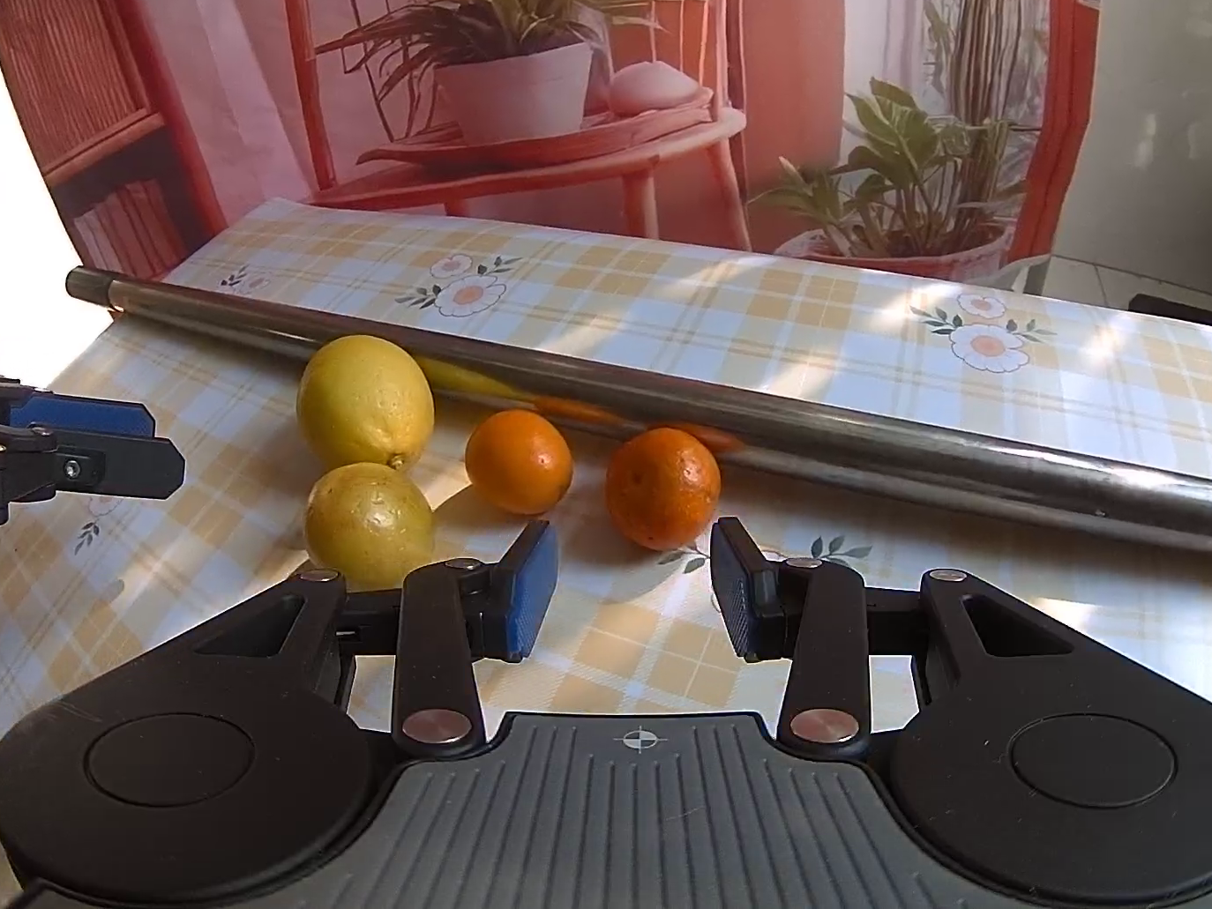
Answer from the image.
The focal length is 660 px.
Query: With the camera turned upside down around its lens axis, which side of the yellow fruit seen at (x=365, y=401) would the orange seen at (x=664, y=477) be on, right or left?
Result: left
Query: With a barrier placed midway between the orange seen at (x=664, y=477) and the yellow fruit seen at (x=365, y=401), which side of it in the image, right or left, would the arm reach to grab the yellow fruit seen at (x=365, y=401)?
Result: left
